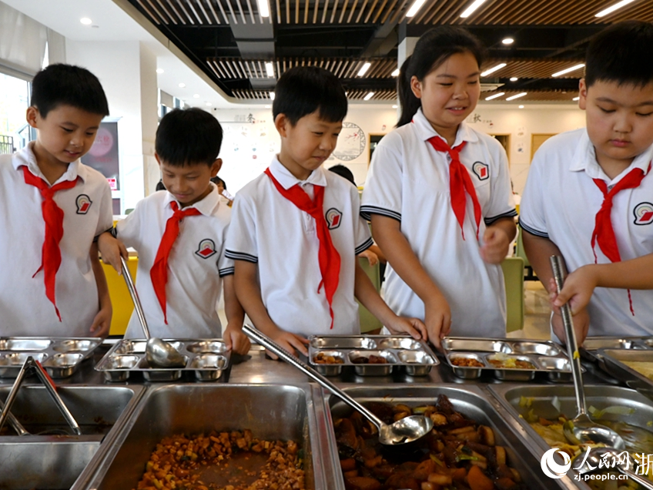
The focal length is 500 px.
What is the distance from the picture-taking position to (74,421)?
0.97 metres

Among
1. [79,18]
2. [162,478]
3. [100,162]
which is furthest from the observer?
[100,162]

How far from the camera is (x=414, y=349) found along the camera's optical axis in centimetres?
128

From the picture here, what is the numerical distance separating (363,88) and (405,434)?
11.2m

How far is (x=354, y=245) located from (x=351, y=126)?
1251 centimetres

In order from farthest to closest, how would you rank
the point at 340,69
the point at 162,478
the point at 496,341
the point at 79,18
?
the point at 340,69
the point at 79,18
the point at 496,341
the point at 162,478

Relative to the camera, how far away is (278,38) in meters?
8.15

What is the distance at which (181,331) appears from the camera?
163 centimetres

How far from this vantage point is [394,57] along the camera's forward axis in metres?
8.86

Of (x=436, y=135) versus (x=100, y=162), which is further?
(x=100, y=162)

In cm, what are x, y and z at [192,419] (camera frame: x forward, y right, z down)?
(108, -29, 37)

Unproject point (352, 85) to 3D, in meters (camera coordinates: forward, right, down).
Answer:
(11.31, 0.58, -3.56)

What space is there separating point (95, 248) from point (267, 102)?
1278 centimetres

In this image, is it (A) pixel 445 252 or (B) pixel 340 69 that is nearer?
(A) pixel 445 252

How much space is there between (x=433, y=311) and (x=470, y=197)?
399 millimetres

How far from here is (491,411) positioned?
3.30 ft

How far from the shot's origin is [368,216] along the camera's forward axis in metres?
1.59

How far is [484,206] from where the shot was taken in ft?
5.32

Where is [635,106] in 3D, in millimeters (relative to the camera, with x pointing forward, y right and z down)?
(1178, 720, -322)

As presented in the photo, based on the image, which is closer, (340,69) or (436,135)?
(436,135)

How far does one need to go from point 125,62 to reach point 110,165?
1.33 m

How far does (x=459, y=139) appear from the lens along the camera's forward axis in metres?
1.57

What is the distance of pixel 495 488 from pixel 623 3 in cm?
680
